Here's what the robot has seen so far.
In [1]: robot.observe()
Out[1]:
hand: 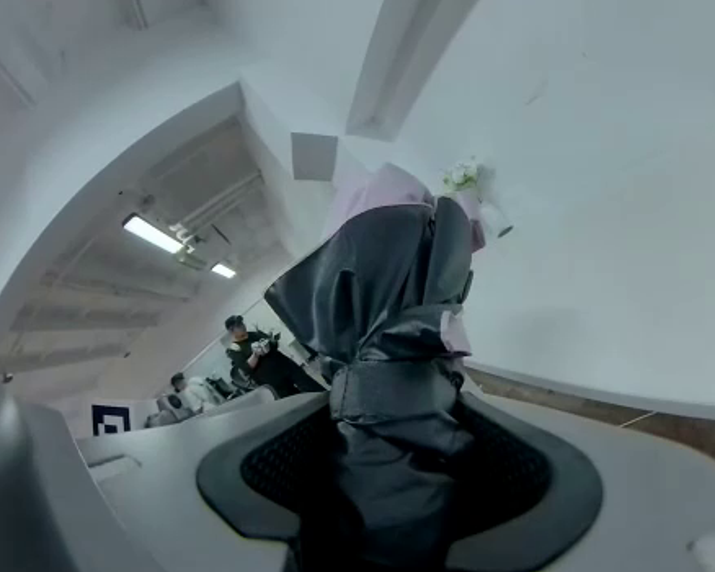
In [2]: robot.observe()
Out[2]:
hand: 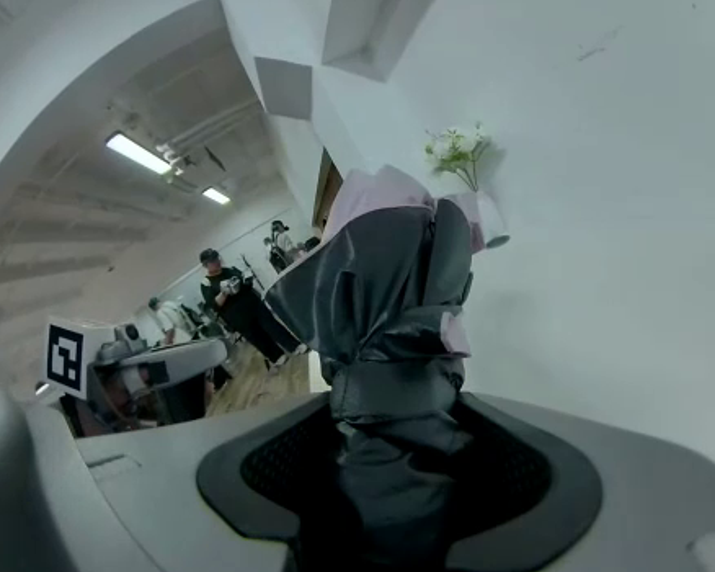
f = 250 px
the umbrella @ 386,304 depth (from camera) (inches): 3.8
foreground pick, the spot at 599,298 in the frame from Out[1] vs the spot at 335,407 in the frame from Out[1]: spot at 335,407 in the frame from Out[1]
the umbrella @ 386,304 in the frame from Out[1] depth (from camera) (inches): 3.8
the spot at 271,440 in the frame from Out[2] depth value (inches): 2.8
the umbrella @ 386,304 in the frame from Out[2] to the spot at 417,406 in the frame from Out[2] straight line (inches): 1.6
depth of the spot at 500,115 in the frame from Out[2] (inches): 15.3
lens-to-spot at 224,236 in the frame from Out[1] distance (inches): 156.4
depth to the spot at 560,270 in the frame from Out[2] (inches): 12.2
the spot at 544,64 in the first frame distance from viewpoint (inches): 13.7
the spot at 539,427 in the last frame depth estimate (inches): 2.5
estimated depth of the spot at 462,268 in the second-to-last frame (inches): 4.0
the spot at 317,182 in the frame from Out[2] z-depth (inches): 80.4
